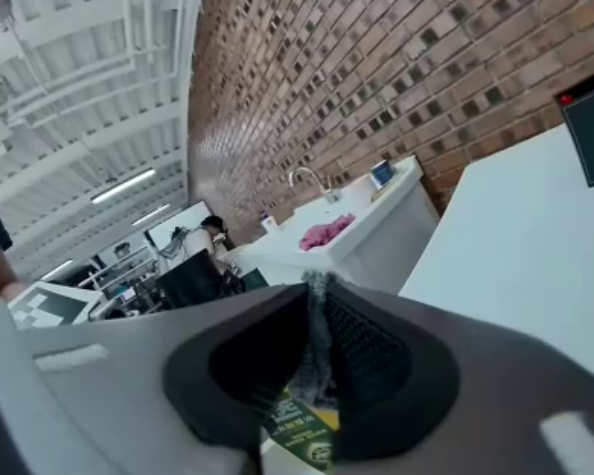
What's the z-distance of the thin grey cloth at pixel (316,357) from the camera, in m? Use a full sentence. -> The camera is separated from the thin grey cloth at pixel (316,357) by 0.120 meters.
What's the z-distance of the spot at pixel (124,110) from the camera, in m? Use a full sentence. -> The camera is separated from the spot at pixel (124,110) by 2.247 meters.
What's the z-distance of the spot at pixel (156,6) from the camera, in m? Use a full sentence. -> The camera is separated from the spot at pixel (156,6) by 1.039 meters.
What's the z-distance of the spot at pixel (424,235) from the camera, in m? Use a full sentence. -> The camera is separated from the spot at pixel (424,235) by 0.711 meters.
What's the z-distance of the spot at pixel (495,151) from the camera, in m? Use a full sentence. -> The camera is separated from the spot at pixel (495,151) by 0.483 meters.
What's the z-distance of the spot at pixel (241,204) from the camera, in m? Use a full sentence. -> The camera is separated from the spot at pixel (241,204) by 2.608 meters.
